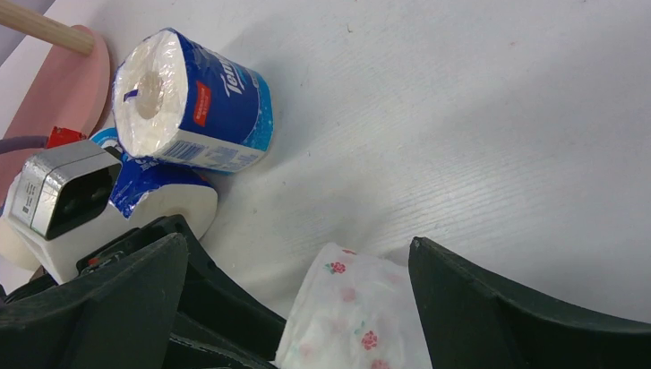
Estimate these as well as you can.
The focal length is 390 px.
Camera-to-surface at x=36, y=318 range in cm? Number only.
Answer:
6.6
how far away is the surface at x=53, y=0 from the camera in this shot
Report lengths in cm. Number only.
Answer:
66.7
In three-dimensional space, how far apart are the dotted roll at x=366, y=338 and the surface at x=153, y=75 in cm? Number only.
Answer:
25.9
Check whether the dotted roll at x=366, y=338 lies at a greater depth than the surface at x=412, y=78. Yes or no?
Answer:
No.
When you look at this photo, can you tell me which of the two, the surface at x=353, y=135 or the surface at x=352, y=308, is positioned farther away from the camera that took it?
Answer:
surface at x=353, y=135
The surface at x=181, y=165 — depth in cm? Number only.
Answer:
34.4
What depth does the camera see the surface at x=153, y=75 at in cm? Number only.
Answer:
31.1
